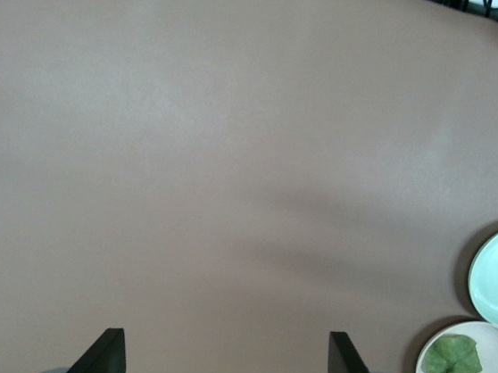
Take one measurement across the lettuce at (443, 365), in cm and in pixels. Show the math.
Real size ≈ 10.3 cm
Edge pixels: (424, 371), (478, 356)
Apparent size = √((478 - 424)² + (371 - 356)²) = 56 px
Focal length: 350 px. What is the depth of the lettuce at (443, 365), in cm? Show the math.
Distance = focal length × real size / apparent size = 350 × 10.3 / 56 = 64.4 cm
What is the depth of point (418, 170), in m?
0.586
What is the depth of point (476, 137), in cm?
57.8
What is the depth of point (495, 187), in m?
0.594
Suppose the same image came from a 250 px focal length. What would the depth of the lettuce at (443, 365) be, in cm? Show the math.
Distance = focal length × real size / apparent size = 250 × 10.3 / 56 = 46.0 cm
